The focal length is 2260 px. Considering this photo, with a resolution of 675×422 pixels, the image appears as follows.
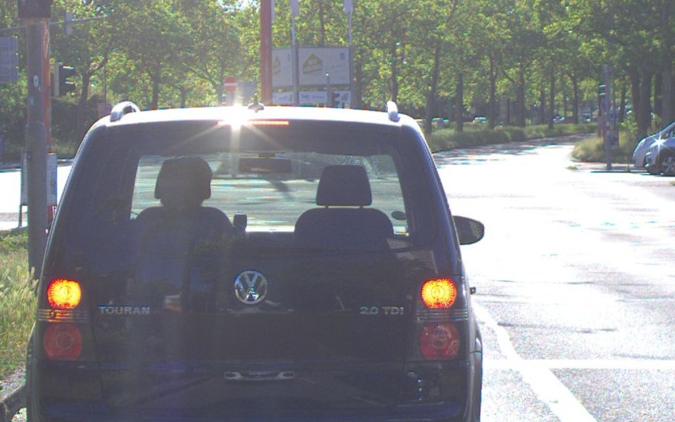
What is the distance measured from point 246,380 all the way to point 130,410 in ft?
1.59

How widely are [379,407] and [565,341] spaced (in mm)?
8790

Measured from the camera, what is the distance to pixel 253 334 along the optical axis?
808cm

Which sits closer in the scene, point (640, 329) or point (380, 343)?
point (380, 343)

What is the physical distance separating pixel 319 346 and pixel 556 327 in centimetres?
1020

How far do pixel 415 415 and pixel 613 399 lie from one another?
5193 mm

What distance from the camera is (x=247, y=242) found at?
9.84 meters

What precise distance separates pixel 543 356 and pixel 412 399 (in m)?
7.48

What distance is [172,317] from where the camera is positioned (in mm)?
8007

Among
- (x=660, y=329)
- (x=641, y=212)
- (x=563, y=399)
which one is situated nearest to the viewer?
(x=563, y=399)

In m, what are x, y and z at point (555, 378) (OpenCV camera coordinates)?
(1.36, 1.04, 14.17)

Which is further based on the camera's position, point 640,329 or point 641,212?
point 641,212

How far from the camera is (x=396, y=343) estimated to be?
8.01m

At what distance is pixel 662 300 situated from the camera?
2101 cm

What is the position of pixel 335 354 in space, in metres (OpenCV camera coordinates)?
(-0.01, 0.50, 8.03)

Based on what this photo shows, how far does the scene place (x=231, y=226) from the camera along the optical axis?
9.75 meters

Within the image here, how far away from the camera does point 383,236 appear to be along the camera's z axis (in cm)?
803

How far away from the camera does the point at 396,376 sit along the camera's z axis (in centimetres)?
807

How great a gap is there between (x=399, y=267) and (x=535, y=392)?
5.54 m

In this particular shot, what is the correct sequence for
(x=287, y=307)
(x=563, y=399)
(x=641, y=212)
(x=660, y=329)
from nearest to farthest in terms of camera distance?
(x=287, y=307)
(x=563, y=399)
(x=660, y=329)
(x=641, y=212)

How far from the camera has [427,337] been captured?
8.05 meters

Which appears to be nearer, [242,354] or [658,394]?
[242,354]

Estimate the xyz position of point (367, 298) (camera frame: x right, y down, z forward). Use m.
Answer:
(0.11, 0.31, 7.97)
